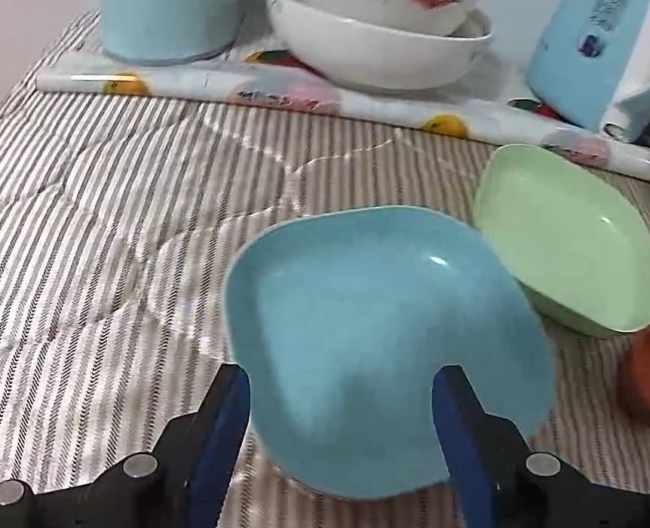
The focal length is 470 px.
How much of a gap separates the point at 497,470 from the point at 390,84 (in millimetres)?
302

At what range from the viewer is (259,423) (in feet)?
0.580

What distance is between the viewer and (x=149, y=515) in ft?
0.215

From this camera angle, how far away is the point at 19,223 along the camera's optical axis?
0.240m

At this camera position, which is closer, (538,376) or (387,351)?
(538,376)

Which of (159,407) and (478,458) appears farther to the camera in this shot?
(159,407)

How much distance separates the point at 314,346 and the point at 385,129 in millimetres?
191

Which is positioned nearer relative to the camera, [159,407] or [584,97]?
[159,407]

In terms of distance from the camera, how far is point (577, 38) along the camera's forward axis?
1.140 ft

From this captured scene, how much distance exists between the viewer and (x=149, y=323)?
221 mm

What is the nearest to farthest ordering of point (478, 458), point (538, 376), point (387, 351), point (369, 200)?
1. point (478, 458)
2. point (538, 376)
3. point (387, 351)
4. point (369, 200)

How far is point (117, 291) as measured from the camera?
0.228 m

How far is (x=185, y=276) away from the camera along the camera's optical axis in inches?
9.43

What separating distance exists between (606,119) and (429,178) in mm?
212

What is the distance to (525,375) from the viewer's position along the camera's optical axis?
19.7 cm

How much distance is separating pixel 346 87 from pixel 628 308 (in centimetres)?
25.9

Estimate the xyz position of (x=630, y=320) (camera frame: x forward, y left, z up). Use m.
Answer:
(0.246, -0.192, -0.037)

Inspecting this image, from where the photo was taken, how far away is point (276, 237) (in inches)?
9.11

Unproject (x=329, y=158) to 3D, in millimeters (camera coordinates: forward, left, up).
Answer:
(310, -3, 72)

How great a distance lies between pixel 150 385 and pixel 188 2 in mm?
287

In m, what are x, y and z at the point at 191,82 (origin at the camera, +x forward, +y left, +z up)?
(0.313, 0.099, 0.133)

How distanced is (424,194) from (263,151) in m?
0.112

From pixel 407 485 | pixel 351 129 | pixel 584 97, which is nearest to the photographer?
pixel 407 485
